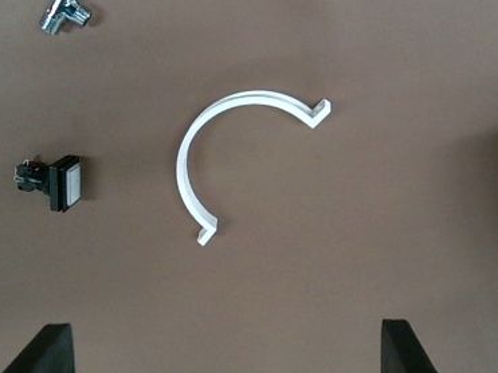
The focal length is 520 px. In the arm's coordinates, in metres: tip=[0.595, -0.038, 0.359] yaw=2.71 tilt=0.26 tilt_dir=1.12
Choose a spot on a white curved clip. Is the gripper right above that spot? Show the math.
White curved clip: at (266, 98)
Where the gripper would land: (253, 72)
Offset right in the picture ≈ 0.012 m
Offset up in the picture ≈ -0.022 m
Picture right, in the arm's axes = (cos(yaw), sin(yaw)) = (cos(2.71), sin(2.71)) = (-0.908, 0.418)
Picture up, in the arm's axes = (-sin(yaw), cos(yaw)) = (-0.418, -0.908)
Move = offset right * picture right + offset up * picture up = 0.012 * (-0.908, 0.418) + (-0.022) * (-0.418, -0.908) = (-0.002, 0.025) m
New position = tip + move = (0.595, -0.038) + (-0.002, 0.025) = (0.593, -0.013) m
Distance to move = sqrt((-0.002)^2 + 0.025^2) = 0.025 m
Lined up (within 0.02 m)? 0.025 >= 0.02, so no
